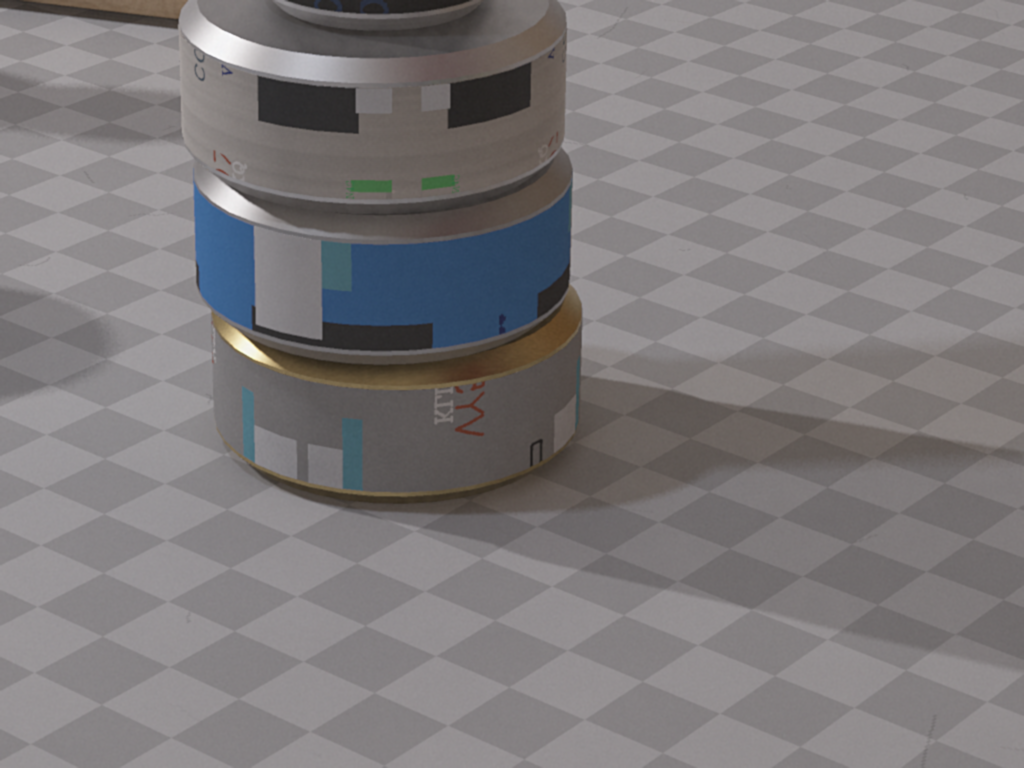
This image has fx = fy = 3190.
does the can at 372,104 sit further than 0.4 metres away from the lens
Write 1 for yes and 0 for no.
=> 1
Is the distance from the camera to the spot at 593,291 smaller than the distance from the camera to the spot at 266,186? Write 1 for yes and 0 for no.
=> 0
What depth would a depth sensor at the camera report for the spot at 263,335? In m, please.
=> 0.695
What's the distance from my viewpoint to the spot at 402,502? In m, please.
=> 0.709
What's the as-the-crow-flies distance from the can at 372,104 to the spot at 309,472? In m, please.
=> 0.090
